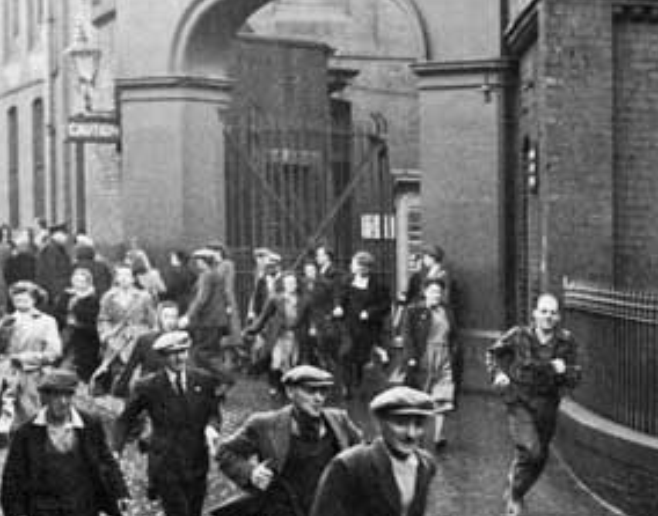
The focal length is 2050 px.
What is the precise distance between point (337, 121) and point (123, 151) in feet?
25.1

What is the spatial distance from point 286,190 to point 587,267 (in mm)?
8640

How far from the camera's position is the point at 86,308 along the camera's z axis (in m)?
21.9

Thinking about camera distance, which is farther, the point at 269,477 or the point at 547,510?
the point at 547,510

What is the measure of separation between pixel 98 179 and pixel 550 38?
14.0m

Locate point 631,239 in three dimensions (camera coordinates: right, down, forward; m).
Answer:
(3.06, -0.19, 20.80)

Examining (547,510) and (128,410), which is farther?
(547,510)

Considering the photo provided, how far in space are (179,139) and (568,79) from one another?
8.85 meters

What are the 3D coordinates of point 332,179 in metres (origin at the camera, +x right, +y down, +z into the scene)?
(0.05, -1.13, 29.63)

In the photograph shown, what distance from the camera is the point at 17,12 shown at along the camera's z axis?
44.4 m

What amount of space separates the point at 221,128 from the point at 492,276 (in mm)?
5847

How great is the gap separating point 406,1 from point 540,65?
4.89m

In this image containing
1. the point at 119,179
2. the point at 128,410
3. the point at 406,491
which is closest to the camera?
the point at 406,491

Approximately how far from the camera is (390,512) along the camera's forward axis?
762 cm

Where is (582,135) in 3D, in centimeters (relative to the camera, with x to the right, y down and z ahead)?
(253, -122, 2049)

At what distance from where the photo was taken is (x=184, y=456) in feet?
39.5

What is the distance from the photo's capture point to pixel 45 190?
40.1 meters

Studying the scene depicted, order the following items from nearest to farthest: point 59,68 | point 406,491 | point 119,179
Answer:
point 406,491, point 119,179, point 59,68

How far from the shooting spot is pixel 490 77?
79.7 feet

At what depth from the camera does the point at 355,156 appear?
3318cm

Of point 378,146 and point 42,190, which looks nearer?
point 378,146

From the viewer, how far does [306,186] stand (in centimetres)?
2879

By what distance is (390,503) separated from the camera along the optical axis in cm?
762
